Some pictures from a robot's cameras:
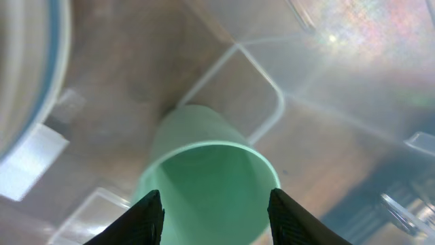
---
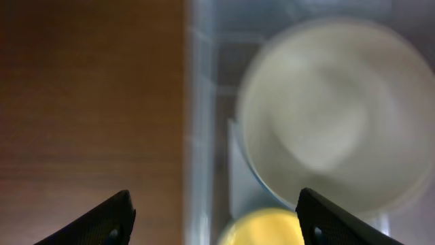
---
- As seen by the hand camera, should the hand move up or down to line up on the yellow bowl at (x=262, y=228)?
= down
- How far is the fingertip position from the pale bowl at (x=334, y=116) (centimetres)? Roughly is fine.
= 23
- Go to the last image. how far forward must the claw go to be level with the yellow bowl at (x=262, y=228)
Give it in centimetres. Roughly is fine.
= 11
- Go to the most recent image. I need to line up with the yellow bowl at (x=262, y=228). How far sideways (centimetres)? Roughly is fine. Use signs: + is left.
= -5
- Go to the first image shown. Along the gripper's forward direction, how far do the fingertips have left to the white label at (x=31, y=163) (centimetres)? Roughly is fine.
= 7
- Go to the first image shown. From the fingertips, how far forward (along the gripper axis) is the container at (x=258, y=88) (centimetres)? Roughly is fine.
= 12
